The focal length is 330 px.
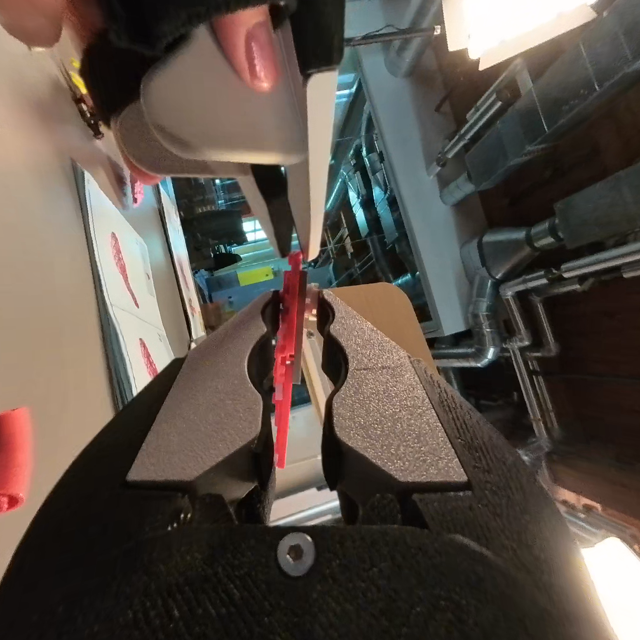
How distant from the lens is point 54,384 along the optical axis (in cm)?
13.5

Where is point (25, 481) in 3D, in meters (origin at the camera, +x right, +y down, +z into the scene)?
(-0.084, 0.046, 0.089)

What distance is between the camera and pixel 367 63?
3.308 meters

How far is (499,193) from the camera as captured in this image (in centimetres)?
330.0

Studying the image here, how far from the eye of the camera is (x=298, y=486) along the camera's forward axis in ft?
13.138

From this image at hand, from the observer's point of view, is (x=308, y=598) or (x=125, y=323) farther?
(x=125, y=323)

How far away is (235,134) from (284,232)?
0.055 m

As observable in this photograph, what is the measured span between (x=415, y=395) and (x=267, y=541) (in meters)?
0.049

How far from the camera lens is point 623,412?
8.348 feet

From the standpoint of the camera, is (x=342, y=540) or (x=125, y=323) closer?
(x=342, y=540)

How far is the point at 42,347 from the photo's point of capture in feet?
0.436

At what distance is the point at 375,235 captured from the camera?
4.812 meters

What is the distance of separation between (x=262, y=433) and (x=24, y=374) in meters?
0.111

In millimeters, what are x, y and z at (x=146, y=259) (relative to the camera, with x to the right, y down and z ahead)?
(-175, -61, 322)

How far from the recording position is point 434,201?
325.3cm

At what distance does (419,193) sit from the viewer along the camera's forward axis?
324.5cm

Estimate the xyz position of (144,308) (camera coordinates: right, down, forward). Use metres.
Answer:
(-0.151, -0.009, 0.275)

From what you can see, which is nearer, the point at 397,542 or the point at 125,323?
the point at 397,542

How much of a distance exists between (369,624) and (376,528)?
1.2cm

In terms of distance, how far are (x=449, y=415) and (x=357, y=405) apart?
21 mm

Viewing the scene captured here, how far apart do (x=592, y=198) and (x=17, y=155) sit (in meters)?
2.625
